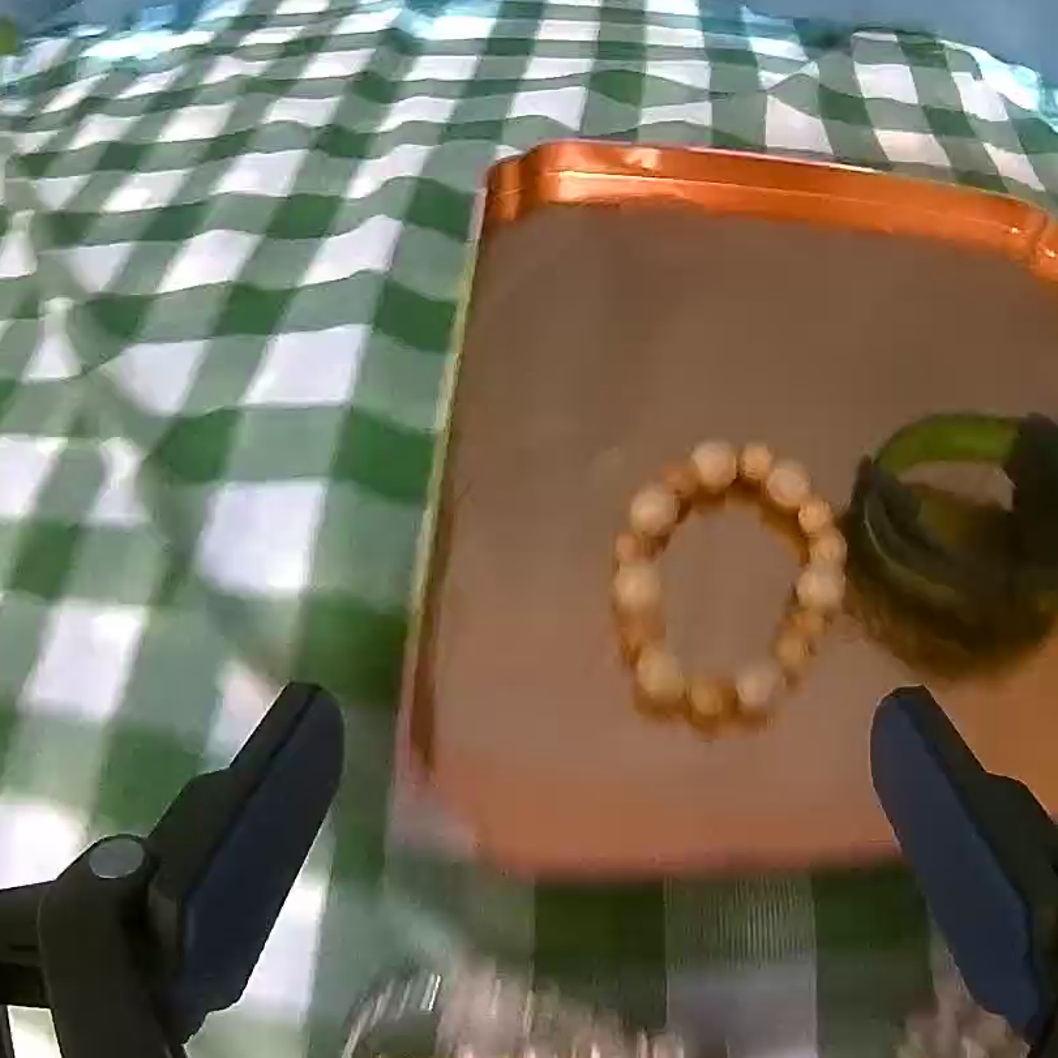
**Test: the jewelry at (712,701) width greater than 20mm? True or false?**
True

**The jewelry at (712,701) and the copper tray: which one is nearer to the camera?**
jewelry

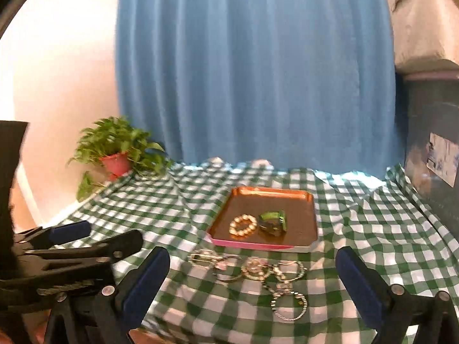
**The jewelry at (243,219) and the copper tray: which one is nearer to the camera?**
jewelry

